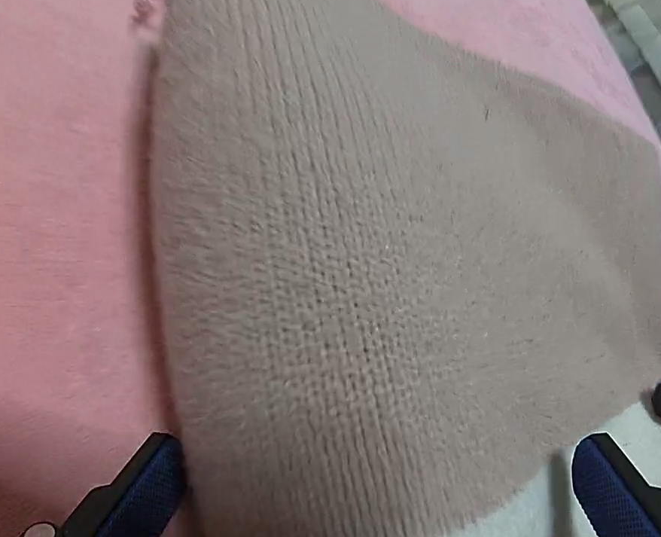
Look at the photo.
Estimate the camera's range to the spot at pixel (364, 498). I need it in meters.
0.080 meters.

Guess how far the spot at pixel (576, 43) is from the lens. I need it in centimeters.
Close to 40.7 centimeters.

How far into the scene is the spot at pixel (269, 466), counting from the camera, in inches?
It's 3.3 inches away.

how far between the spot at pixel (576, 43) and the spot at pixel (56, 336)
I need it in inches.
~20.5 inches

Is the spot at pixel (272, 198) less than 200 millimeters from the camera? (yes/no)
yes

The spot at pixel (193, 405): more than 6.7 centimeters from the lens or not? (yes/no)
yes

